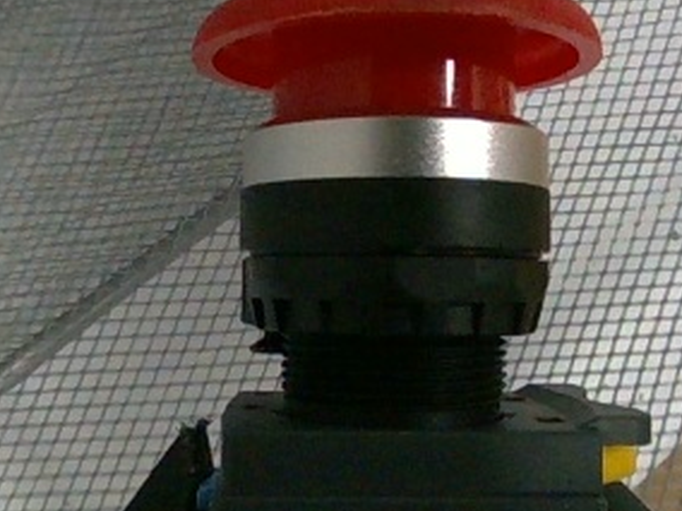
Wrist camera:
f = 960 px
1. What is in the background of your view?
A grey wire-like mesh
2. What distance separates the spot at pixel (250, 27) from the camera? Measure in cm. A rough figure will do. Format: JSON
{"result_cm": 8}
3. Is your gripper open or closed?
I can't tell from this view, as the gripper's fingers aren't clearly visible.
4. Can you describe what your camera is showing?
A red mushroom-shaped push button with a silver ring and a black threaded body is seen from the side, in front of a mesh.
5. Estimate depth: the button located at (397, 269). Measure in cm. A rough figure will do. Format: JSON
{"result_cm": 8}
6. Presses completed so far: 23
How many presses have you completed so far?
I have completed 23 presses so far.
